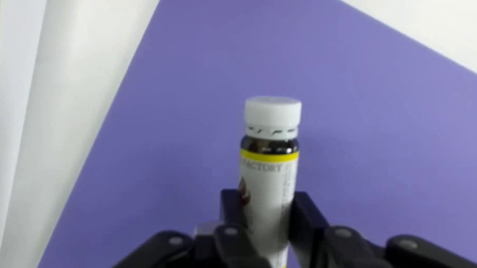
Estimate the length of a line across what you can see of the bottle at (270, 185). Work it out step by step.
Real span ≈ 2.3 cm
Edges: (240, 184), (295, 187)
Span in pixels = √((295 − 240)² + (187 − 184)²) = 55 px
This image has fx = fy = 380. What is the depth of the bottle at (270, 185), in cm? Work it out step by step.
Distance from the camera = focal length × real span ÷ span in pixels = 380 × 2.3 ÷ 55 = 15.9 cm
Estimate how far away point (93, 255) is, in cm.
26.0
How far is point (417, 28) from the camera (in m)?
0.22
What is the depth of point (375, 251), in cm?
12.6
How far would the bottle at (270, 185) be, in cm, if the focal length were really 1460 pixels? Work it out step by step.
Distance from the camera = focal length × real span ÷ span in pixels = 1460 × 2.3 ÷ 55 = 61.1 cm
